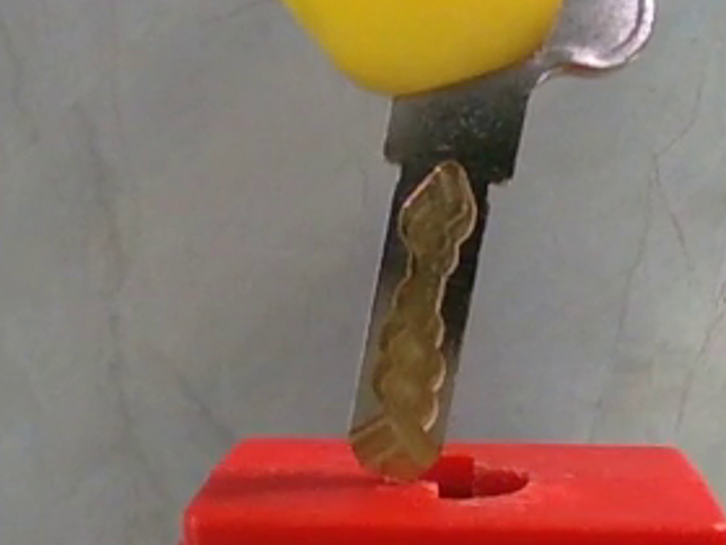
distance from camera to the red padlock at (455, 512)? Answer in cm. Number only. Answer: 6.8
Roughly how far is the key at (423, 317) from the red padlock at (455, 512) in the actual scene? Answer in cm. Number only. Answer: 1.4
How distant is pixel (92, 60) from pixel (143, 169)? Answer in cm. Number only. Answer: 6.6
Depth reading at the key at (423, 317)? Answer in cm. Number only. Answer: 7.3
